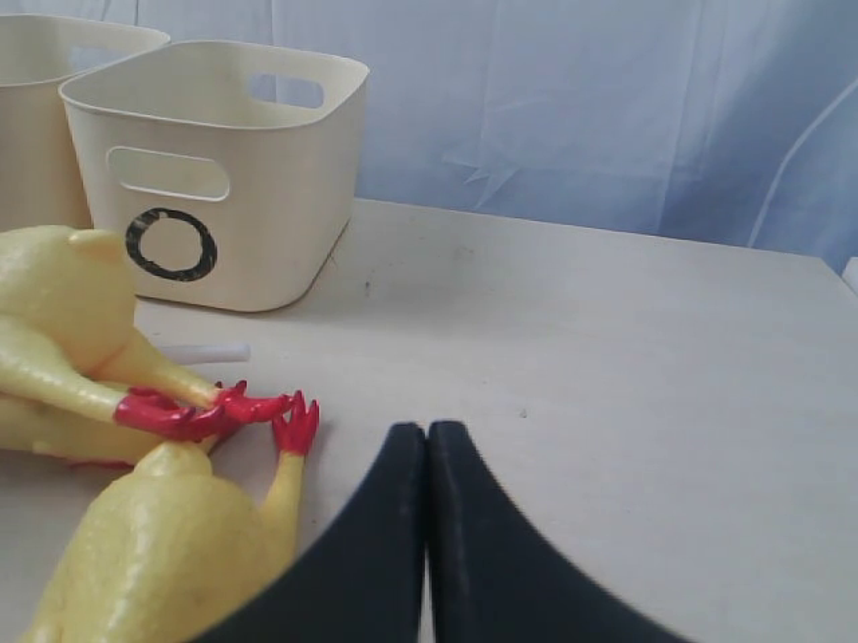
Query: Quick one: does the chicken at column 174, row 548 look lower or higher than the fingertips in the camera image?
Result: lower
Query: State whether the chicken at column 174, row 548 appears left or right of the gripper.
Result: left
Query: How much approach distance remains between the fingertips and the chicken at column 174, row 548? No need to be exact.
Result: 3 inches
